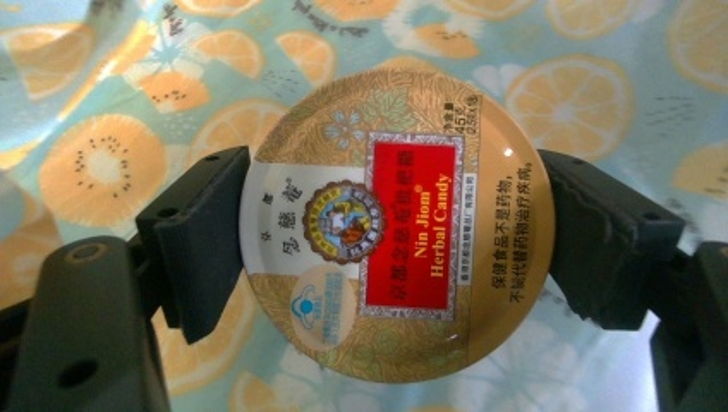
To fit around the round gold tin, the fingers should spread 0.062 meters.
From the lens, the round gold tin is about 0.073 meters away.
